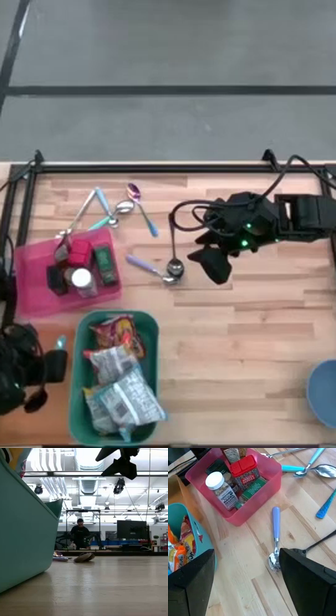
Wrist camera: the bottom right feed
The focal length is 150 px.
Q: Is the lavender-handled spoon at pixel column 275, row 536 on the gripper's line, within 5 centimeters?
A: no
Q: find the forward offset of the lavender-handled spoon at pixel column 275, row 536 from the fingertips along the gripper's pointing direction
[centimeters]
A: 22.9 centimeters
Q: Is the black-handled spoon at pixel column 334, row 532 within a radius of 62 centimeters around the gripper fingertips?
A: yes
